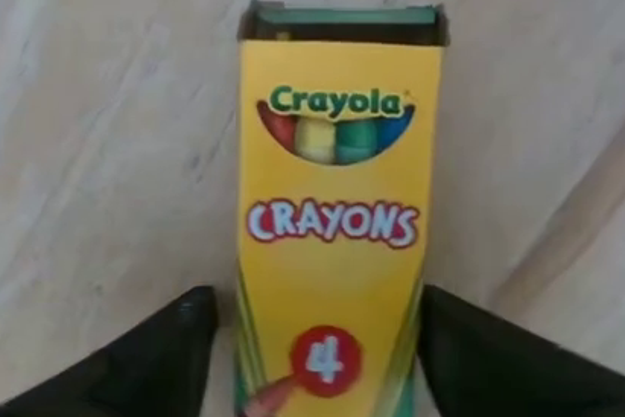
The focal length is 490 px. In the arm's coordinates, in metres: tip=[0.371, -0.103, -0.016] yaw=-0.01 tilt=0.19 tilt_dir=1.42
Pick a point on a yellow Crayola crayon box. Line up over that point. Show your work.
Yellow Crayola crayon box: at (333, 212)
Spot straight below the gripper: (309, 302)
Offset right in the picture ≈ 0.003 m
Offset up in the picture ≈ 0.023 m
Picture right, in the arm's axes = (cos(yaw), sin(yaw)) = (cos(-0.01), sin(-0.01)) = (1.000, -0.010)
Picture up, in the arm's axes = (-sin(yaw), cos(yaw)) = (0.010, 1.000)
Move = offset right · picture right + offset up · picture up = 0.003 · (1.000, -0.010) + 0.023 · (0.010, 1.000) = (0.003, 0.023) m
Target = tip + move = (0.371, -0.103) + (0.003, 0.023) = (0.374, -0.080) m
Length of the move = √(0.003² + 0.023²) = 0.023 m
Already lined up (within 0.02 m)? 0.023 ≥ 0.02, so no
